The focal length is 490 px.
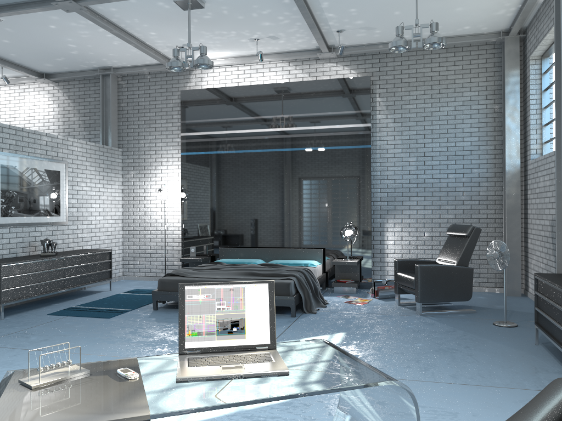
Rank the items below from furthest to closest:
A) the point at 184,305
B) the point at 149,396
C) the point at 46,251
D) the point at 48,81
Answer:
the point at 48,81, the point at 46,251, the point at 184,305, the point at 149,396

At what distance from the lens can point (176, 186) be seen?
29.6 ft

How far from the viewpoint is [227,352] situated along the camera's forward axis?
6.18 ft

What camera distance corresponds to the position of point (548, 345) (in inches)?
181

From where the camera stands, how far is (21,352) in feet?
14.7

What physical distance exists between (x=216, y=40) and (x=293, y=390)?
23.1 ft

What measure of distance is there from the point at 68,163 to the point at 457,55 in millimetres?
6476

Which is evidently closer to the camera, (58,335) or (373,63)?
(58,335)

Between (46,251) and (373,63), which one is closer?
(46,251)

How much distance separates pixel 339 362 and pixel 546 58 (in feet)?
22.2

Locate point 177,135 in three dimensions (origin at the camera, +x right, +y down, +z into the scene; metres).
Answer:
(-1.91, -1.40, 9.01)

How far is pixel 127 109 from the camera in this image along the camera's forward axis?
9281 millimetres

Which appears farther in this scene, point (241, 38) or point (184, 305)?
point (241, 38)

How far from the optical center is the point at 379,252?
8.06 meters

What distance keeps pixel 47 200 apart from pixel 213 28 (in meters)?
3.60

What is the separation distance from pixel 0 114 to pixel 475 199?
9340mm

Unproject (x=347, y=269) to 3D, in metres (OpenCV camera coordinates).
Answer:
(1.08, 0.96, 7.89)

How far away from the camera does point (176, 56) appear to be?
6.25 m

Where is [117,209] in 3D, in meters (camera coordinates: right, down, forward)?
(-3.07, -0.02, 9.13)

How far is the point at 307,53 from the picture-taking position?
8.17m

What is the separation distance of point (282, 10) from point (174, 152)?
3.56m

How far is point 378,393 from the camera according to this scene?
6.23 feet

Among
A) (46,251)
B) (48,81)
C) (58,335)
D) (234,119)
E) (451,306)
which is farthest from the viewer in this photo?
(48,81)
